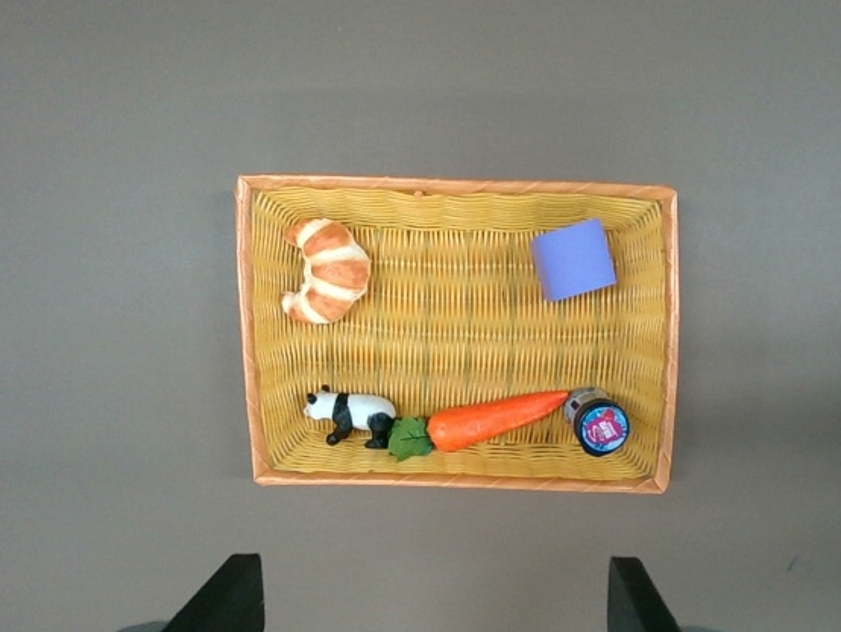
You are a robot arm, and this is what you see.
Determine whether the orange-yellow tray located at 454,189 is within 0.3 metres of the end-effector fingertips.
no
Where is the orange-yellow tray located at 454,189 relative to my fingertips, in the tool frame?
left: 0.006 metres / up: 0.190 metres / forward: 0.377 metres
